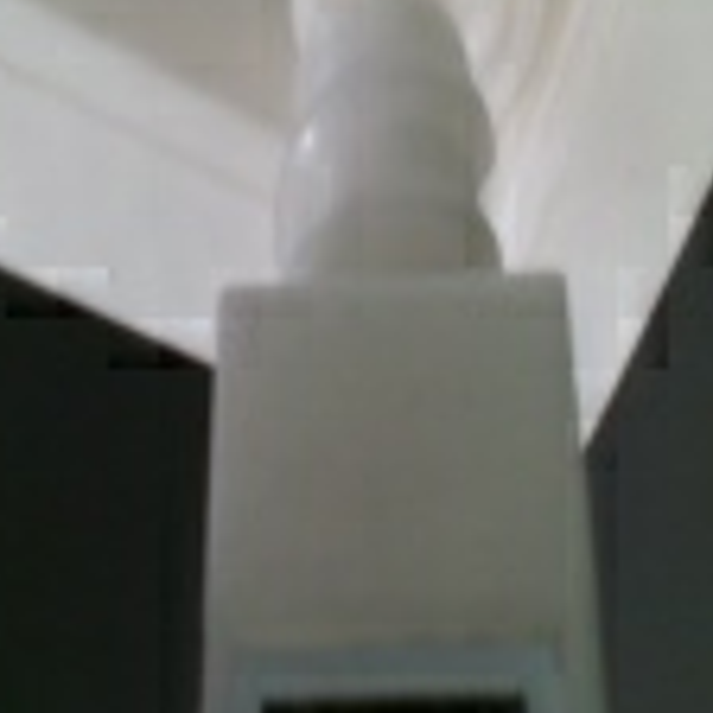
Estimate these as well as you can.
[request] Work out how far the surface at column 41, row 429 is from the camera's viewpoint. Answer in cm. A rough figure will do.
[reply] 20 cm
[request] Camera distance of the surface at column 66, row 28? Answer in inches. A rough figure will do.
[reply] 5 in
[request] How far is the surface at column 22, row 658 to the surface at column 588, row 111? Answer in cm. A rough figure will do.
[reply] 15 cm
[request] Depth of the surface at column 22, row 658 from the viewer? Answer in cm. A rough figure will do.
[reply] 22 cm
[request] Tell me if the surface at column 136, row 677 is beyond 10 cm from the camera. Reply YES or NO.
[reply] YES
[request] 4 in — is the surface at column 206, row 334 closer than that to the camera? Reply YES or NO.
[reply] NO
